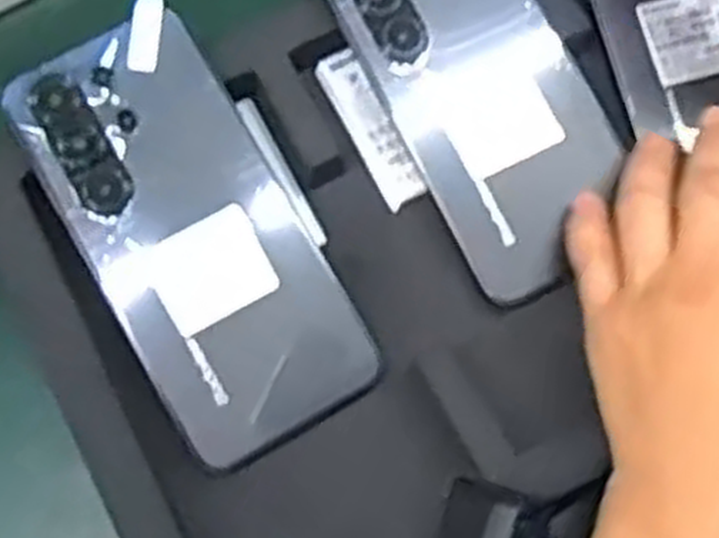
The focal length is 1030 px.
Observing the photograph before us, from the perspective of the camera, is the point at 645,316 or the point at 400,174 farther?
the point at 400,174

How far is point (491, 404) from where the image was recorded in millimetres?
377

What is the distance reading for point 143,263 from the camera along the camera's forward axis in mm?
388

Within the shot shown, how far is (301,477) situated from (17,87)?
0.181m

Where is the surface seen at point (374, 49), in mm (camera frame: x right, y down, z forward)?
(6, -88, 406)

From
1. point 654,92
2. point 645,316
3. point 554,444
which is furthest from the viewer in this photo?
point 654,92

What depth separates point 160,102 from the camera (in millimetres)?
399

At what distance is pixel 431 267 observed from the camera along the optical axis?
410 millimetres

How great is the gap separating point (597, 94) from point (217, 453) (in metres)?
0.203

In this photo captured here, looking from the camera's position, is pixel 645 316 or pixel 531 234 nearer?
pixel 645 316

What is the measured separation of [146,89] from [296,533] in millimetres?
176

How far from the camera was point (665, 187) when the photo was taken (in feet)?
1.156

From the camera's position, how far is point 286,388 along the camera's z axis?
386mm

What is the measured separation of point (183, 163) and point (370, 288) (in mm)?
88

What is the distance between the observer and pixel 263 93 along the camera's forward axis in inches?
16.16

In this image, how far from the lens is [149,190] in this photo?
393mm

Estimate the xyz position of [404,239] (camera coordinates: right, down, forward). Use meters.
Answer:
(0.018, -0.012, 0.414)

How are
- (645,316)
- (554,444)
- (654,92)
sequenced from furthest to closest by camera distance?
(654,92)
(554,444)
(645,316)

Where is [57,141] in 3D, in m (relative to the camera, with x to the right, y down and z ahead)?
(-0.114, -0.048, 0.392)

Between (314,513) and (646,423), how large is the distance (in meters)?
0.123

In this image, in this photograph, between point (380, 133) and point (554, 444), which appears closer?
point (554, 444)

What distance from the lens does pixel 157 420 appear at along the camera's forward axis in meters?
0.381

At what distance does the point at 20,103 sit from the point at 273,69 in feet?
0.319
